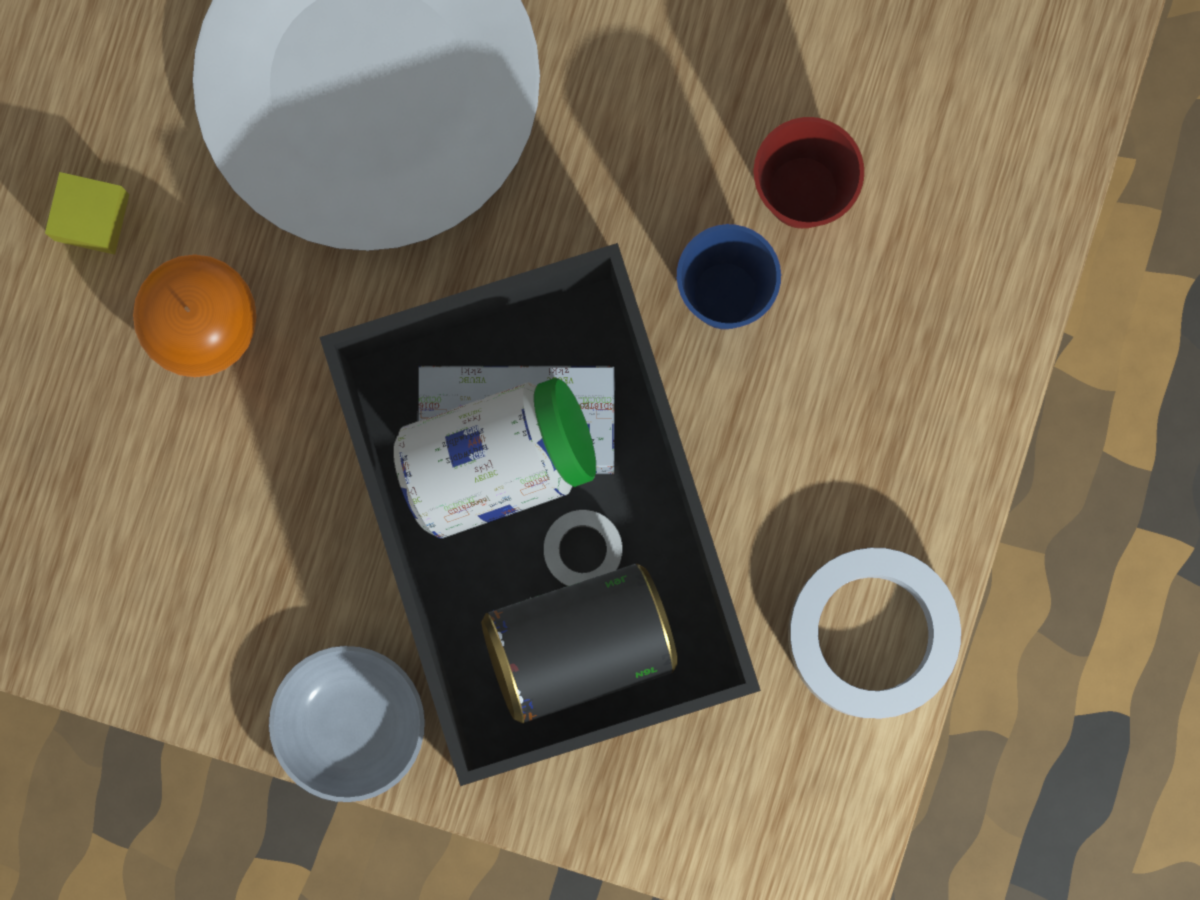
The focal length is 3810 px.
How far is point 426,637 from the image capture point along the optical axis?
2430mm

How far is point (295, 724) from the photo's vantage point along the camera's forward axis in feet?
8.296

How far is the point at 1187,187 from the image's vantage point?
318.7cm

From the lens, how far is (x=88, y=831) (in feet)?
10.369

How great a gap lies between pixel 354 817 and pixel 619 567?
694mm

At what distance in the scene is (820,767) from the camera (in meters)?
2.532

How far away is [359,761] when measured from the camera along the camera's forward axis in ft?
8.307

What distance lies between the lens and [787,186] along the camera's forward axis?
255.5cm

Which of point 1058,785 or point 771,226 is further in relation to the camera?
point 1058,785

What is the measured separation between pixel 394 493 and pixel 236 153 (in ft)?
0.821

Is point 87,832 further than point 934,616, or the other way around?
point 87,832

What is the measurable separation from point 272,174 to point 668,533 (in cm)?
35.7

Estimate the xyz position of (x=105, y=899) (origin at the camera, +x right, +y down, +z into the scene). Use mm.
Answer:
(-409, 372, 3157)

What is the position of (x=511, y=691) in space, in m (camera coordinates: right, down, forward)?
(-0.056, 0.153, 2.410)

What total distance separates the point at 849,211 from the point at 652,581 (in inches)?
12.03

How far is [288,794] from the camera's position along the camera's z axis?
316.1cm
